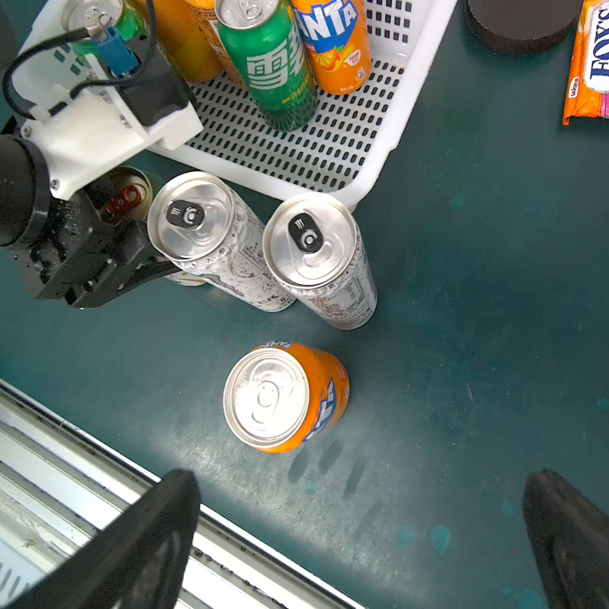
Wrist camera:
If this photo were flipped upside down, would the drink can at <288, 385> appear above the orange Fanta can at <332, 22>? yes
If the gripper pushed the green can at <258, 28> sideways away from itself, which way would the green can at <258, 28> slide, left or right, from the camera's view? left
